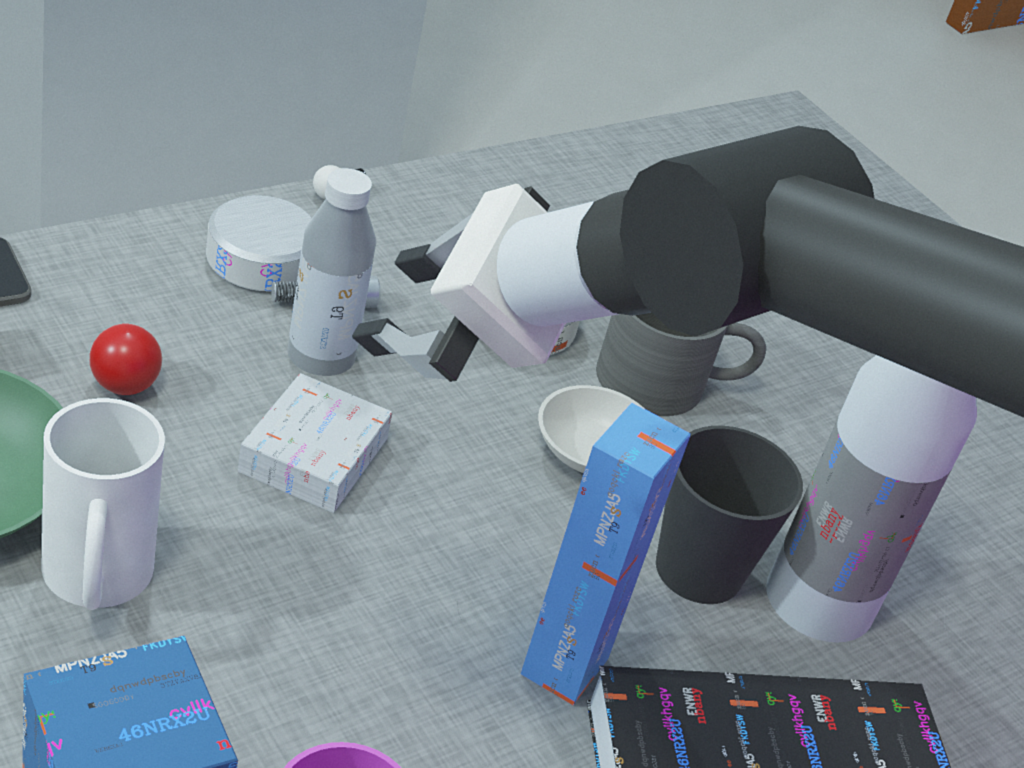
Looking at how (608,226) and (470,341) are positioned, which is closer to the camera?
(608,226)

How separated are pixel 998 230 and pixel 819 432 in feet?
6.926

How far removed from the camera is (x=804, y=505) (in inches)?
41.66

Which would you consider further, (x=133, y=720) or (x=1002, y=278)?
(x=133, y=720)

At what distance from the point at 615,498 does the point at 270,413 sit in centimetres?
30.6

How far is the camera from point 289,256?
48.44 inches

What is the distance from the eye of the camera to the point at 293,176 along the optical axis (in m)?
2.485

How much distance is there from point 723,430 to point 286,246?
372 millimetres

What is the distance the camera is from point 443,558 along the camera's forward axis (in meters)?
1.074

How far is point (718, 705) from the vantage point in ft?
3.218

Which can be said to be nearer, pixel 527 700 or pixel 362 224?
pixel 527 700

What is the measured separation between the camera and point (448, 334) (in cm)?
72.5

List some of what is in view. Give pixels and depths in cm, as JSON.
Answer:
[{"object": "mug", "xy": [100, 503], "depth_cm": 92.3}]

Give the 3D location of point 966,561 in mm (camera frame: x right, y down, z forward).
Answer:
(326, 127, 1174)

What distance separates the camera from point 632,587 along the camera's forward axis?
0.987 meters

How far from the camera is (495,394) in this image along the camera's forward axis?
3.969 ft

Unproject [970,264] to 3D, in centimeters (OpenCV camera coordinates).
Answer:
(14.5, -3.8, 51.7)

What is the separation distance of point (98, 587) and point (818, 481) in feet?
1.464
